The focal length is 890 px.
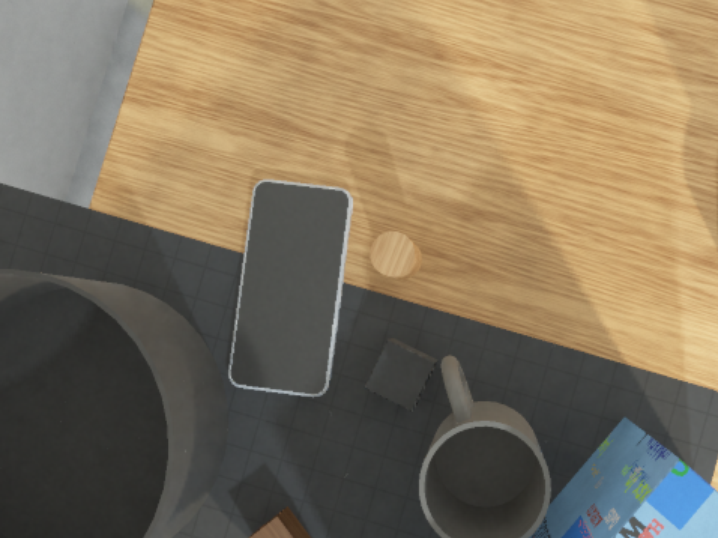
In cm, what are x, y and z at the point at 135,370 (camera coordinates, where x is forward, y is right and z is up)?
(62.7, -15.1, -6.9)

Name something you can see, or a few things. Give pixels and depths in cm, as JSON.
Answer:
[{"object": "cylinder", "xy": [395, 256], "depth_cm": 55.1}, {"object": "mug", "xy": [482, 474], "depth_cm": 59.0}, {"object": "phone", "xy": [290, 287], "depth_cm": 61.0}]

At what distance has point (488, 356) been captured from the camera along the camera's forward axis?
23.52 inches

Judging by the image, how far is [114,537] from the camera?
0.624m

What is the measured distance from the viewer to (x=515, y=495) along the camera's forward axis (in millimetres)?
586

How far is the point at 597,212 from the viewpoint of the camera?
59.2cm

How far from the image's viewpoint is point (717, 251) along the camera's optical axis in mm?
579

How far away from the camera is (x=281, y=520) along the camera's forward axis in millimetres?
584

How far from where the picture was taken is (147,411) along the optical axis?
0.625 meters

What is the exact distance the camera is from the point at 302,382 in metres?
0.606

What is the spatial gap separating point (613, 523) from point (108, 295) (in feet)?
1.030

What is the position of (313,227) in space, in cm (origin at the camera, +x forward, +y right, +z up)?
(61.0, -3.0, 2.8)

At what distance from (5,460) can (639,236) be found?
1.498ft
